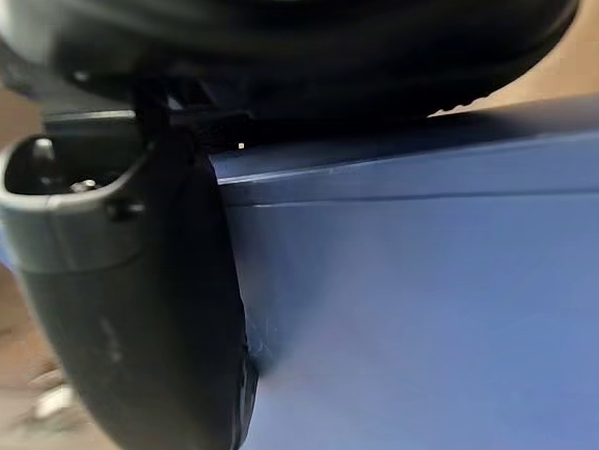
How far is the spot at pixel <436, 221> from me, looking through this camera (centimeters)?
6 centimeters
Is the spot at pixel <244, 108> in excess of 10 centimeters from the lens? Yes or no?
No
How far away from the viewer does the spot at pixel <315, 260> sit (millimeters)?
74 millimeters
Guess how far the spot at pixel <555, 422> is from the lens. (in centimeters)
8 centimeters
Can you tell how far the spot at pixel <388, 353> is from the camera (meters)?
0.08 meters
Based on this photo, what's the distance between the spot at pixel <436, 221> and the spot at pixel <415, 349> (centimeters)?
4 centimeters
